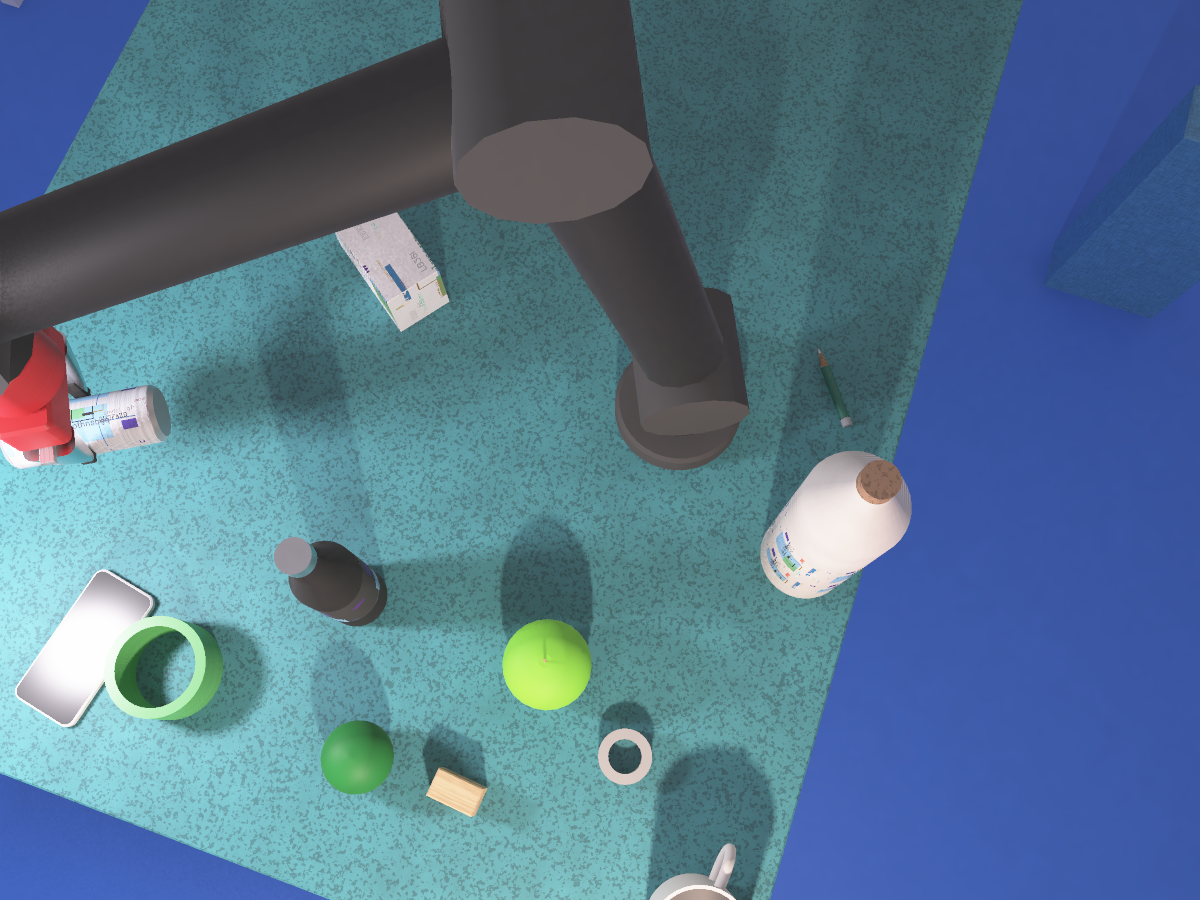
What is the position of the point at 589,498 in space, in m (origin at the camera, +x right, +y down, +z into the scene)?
(-0.011, 0.050, 1.090)

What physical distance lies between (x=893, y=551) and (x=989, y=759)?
1.309 feet

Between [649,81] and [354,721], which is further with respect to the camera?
[649,81]

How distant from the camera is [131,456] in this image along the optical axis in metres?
1.104

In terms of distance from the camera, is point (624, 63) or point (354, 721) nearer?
point (624, 63)

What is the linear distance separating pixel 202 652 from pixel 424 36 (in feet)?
2.413

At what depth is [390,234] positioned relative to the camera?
3.563ft

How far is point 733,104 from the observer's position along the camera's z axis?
1216mm

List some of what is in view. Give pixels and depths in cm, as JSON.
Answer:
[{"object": "bottle", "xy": [332, 580], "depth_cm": 89.9}]

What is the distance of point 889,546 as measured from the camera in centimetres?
83.7

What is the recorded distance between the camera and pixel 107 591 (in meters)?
1.057

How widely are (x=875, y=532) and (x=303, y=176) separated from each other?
0.494 meters

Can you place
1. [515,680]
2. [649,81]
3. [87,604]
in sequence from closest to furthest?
[515,680]
[87,604]
[649,81]

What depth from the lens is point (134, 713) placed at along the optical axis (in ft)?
3.236

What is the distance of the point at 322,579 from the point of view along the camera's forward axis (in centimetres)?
88.7

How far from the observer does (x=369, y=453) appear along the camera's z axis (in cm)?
110.4

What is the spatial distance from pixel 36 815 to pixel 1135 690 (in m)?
1.963

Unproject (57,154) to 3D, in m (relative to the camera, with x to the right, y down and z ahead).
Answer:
(-1.132, -0.617, 2.216)
